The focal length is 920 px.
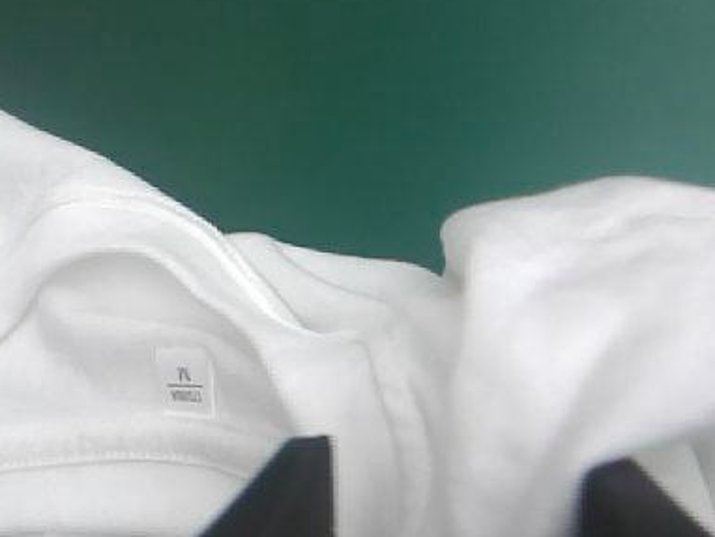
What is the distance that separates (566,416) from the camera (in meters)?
0.114

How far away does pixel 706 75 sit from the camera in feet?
0.734

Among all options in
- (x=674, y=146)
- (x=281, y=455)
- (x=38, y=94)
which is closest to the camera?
(x=281, y=455)

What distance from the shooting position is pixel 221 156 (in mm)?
259

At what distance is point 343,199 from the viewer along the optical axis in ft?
0.797

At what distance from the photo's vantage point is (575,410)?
115 mm

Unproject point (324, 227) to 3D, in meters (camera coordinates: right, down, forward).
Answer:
(-0.008, -0.011, 0.242)

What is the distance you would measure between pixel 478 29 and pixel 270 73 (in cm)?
6.0

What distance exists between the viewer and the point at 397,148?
0.798 feet

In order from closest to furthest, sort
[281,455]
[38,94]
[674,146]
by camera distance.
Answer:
[281,455]
[674,146]
[38,94]

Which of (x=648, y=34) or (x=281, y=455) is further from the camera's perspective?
(x=648, y=34)

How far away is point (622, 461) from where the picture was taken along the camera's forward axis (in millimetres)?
106

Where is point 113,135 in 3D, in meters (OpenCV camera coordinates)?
(-0.070, -0.038, 0.272)

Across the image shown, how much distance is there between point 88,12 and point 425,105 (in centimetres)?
11.5

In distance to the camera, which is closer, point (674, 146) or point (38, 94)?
point (674, 146)

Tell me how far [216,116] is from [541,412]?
17.3cm

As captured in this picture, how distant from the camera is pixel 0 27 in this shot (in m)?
0.299

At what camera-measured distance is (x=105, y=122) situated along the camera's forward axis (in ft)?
0.900

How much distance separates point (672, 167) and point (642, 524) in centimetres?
14.5

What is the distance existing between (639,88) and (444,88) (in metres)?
0.051

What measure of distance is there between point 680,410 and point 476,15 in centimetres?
16.2

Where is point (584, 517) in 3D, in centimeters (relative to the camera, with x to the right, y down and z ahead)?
(2.6, 2.9, 10.6)

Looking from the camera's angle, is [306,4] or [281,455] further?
[306,4]
